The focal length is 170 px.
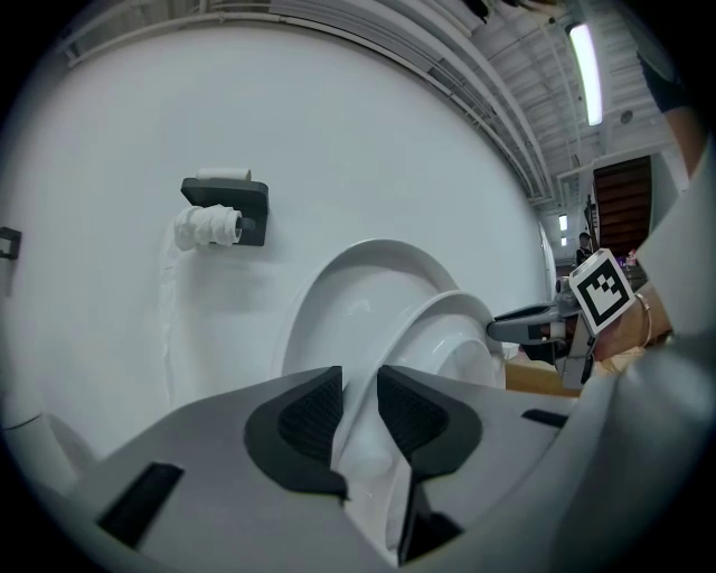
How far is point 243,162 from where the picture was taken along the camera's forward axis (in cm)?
30.4

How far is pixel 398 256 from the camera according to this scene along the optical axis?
0.195m

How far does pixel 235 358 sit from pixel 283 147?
0.520 meters

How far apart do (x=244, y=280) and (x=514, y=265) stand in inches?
63.33

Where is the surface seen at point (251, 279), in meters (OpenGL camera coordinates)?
(-0.217, 0.016, -0.311)

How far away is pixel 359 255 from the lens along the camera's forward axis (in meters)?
0.169

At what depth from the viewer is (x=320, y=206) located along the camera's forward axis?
0.389 metres

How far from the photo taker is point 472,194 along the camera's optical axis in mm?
796

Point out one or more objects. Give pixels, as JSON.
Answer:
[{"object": "seat", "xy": [453, 323]}]

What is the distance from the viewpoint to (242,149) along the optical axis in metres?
0.301

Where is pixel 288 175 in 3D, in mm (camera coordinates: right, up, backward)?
(-171, 275, -354)

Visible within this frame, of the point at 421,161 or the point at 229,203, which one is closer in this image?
the point at 229,203

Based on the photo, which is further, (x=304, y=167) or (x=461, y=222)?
(x=461, y=222)

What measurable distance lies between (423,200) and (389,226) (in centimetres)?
22.5

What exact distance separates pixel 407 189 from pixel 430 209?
0.392 feet

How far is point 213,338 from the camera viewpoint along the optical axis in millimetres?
266

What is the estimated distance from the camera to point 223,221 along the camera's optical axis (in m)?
0.212

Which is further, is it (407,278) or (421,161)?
(421,161)
